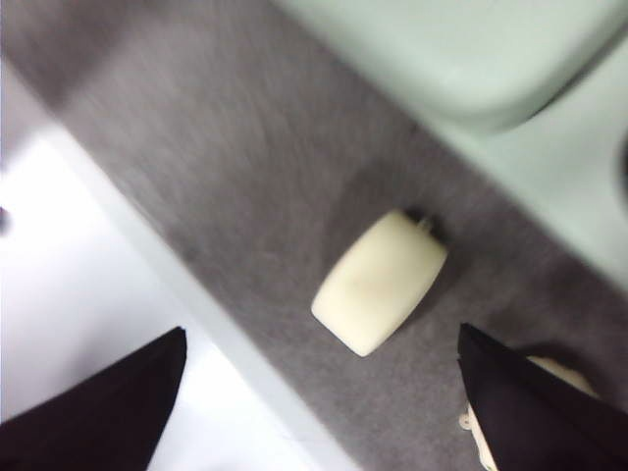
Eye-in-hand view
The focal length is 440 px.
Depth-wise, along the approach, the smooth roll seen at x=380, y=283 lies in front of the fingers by 5 centimetres.
